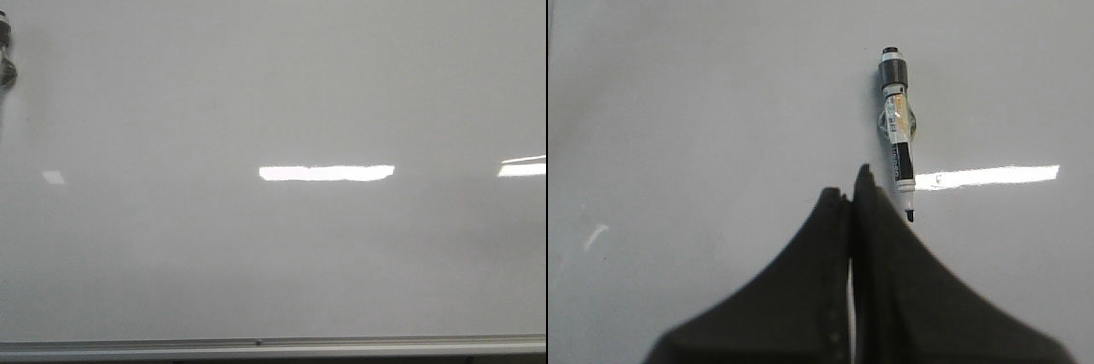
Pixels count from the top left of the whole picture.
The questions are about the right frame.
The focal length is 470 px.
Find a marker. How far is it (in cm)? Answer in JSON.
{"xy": [897, 130], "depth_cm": 35.1}
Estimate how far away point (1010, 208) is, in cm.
36.1
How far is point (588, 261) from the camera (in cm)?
36.0
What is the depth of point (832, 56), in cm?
38.8
